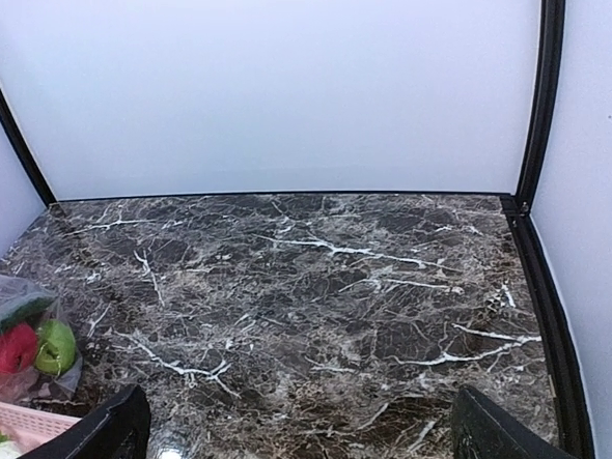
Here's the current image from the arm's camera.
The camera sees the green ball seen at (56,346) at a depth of 37.8 cm.
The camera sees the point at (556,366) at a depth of 32.8 cm.
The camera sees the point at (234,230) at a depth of 60.1 cm.
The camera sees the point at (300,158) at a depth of 64.3 cm.
